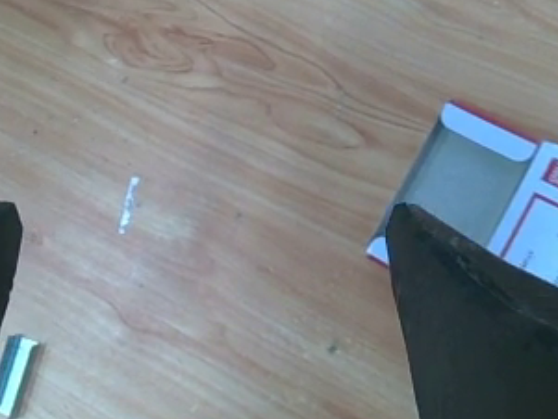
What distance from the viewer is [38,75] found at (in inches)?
13.14

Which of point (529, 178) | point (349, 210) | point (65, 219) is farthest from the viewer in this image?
point (65, 219)

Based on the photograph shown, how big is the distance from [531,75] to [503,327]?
8.91 inches

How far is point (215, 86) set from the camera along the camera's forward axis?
0.318 m

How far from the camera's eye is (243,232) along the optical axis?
0.312m

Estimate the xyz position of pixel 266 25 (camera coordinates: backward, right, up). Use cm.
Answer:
(-31.5, -0.6, 8.2)

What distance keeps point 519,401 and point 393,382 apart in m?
0.215

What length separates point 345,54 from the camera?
308 mm

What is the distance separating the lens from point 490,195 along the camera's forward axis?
0.289 meters

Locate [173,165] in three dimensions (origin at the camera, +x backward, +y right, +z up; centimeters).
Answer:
(-31.9, -4.7, 2.0)

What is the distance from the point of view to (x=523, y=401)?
88 mm

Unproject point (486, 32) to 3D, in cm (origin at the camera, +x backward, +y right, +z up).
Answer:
(-29.8, 8.6, 7.4)

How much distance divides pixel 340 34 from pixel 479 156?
0.256ft

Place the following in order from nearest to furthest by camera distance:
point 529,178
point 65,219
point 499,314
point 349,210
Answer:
point 499,314, point 529,178, point 349,210, point 65,219

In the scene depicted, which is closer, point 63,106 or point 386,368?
point 386,368

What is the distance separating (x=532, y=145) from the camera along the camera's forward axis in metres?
0.283

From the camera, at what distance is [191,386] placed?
12.30 inches

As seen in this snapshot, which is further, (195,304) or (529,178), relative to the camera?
(195,304)

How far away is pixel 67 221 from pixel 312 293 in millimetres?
116

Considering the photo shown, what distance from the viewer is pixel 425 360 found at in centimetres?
12.9

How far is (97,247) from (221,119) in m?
0.080

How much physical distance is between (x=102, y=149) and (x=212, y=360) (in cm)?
10.5

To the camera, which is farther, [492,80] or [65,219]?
[65,219]
